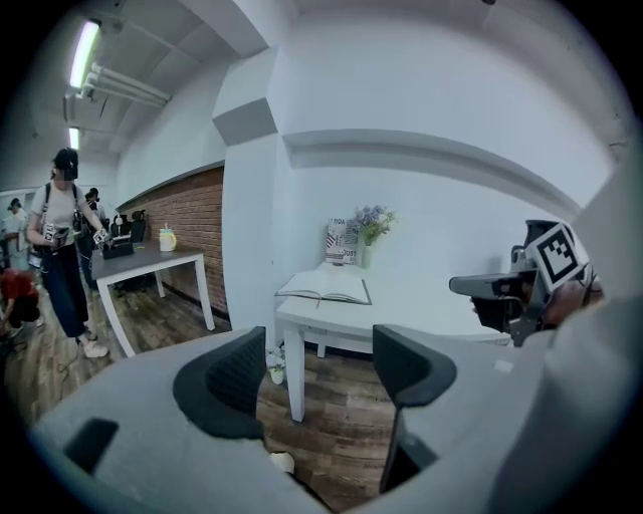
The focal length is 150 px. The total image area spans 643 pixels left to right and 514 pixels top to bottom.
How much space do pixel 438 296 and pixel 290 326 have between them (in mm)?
541

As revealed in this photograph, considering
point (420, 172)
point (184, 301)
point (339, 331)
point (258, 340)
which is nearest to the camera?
point (258, 340)

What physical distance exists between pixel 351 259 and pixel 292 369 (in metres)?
0.620

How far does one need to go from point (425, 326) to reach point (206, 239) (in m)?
1.649

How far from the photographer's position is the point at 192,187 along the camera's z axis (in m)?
1.180

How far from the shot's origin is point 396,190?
777mm

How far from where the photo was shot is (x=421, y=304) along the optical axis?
0.430 meters

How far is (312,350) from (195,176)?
6.422ft

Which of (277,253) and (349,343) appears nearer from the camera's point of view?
(277,253)

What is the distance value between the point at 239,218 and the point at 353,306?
2.685 feet

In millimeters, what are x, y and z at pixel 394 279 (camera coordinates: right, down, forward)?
(338, 114, 658)

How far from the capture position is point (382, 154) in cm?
75.5

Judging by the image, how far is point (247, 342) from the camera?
0.066 meters

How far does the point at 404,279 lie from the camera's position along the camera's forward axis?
2.165ft

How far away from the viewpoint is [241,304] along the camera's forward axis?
0.967 m

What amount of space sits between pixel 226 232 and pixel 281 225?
383 millimetres

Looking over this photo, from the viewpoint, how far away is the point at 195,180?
1.156 metres

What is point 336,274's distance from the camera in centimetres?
64.5

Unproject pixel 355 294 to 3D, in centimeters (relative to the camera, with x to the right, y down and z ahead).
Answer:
(10.7, 12.6, 46.5)

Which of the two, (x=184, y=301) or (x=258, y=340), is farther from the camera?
(x=184, y=301)

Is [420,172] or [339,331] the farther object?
[420,172]

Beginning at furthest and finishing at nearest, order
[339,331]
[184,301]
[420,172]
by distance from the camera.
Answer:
[184,301], [420,172], [339,331]

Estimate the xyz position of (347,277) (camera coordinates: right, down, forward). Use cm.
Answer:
(10.8, 9.4, 62.2)
